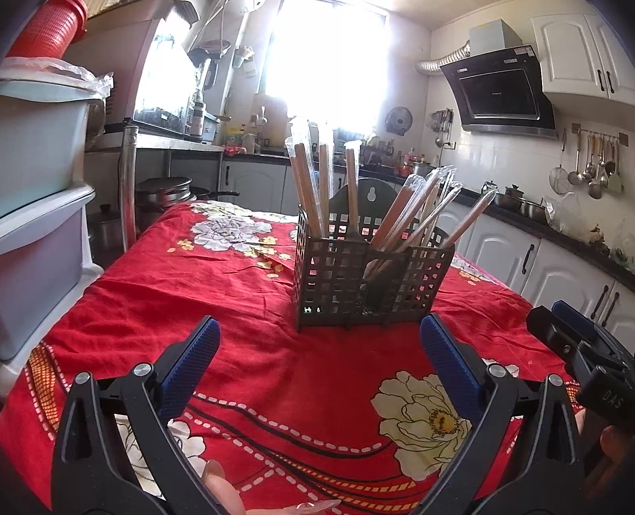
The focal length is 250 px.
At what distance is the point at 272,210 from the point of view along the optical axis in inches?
64.17

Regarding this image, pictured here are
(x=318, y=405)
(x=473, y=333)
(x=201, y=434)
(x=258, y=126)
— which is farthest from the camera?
(x=258, y=126)

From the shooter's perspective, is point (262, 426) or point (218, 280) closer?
point (262, 426)

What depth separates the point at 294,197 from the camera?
63.87 inches

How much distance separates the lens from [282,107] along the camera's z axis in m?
1.841

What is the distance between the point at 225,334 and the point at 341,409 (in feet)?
0.429

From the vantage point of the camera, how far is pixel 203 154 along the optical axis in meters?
1.338

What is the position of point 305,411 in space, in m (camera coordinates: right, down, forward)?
(-0.009, 0.118, 0.161)

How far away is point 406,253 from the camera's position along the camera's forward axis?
0.249 m

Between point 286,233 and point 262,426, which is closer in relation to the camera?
point 262,426

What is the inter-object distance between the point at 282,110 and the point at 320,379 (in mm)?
2178

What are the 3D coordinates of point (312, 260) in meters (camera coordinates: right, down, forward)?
(-0.005, 0.002, 0.238)

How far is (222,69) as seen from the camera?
1324 mm

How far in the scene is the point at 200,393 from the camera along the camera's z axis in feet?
0.515

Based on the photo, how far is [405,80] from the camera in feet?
6.277

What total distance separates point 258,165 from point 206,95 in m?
0.738

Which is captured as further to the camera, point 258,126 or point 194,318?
point 258,126

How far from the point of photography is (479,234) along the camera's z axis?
100.8 centimetres

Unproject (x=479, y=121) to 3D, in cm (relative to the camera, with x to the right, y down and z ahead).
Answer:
(122.6, -102.4, 134.8)

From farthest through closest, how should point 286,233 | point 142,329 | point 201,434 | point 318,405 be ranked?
point 286,233 → point 142,329 → point 318,405 → point 201,434

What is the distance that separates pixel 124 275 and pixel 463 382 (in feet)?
1.244

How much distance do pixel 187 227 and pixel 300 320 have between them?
13.47 inches

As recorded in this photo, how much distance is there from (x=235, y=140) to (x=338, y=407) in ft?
6.646
